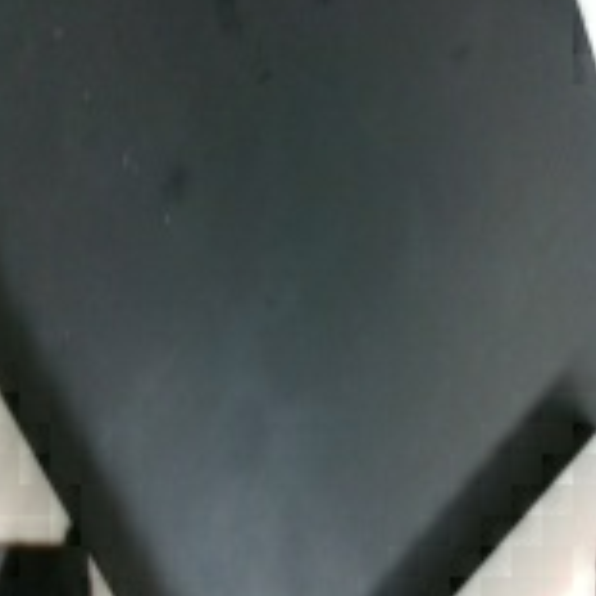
> distance camera the surface at x=94, y=298
(A) 19 cm (B) 11 cm
(A) 19 cm
> How far from the camera would you say the surface at x=98, y=267 is?
(A) 36 cm (B) 128 cm (C) 19 cm (D) 68 cm
(C) 19 cm
> How far does the camera sit from the surface at x=390, y=486?
(A) 21 cm (B) 95 cm (C) 35 cm (D) 57 cm
(A) 21 cm
